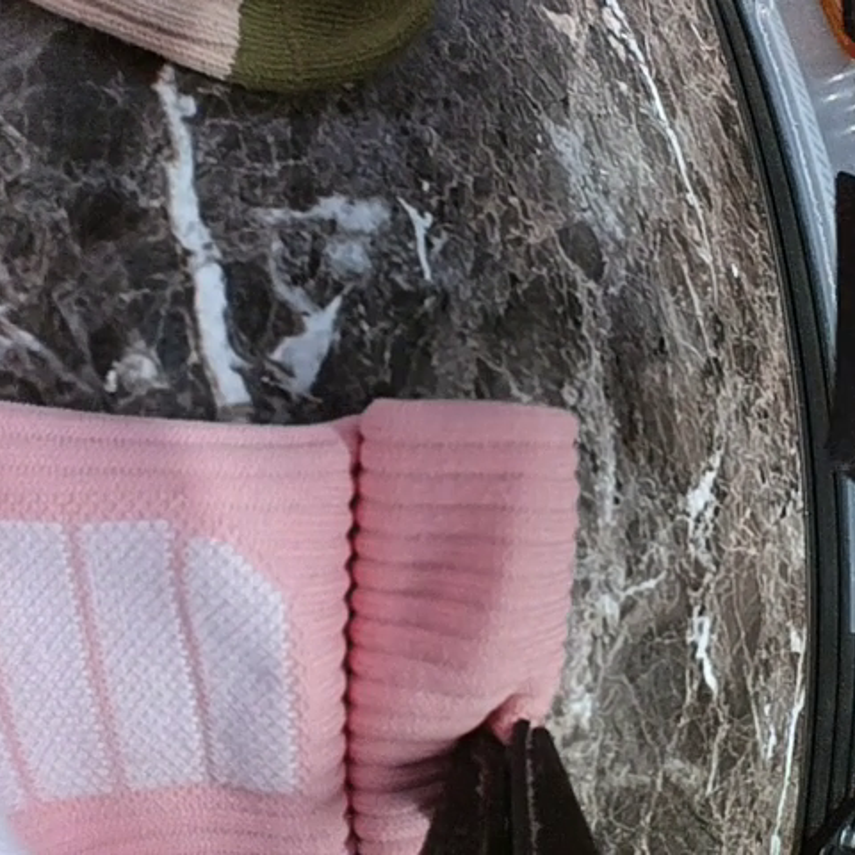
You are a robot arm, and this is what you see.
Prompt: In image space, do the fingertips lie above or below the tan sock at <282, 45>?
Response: below

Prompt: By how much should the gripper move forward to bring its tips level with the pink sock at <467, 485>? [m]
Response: 0.016 meters

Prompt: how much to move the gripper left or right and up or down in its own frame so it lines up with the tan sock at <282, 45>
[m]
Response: left by 0.044 meters; up by 0.115 meters

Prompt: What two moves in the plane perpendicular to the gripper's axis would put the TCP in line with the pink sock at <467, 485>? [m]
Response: left by 0.007 meters; up by 0.043 meters

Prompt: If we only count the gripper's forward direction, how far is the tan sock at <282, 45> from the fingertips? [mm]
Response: 55 millimeters

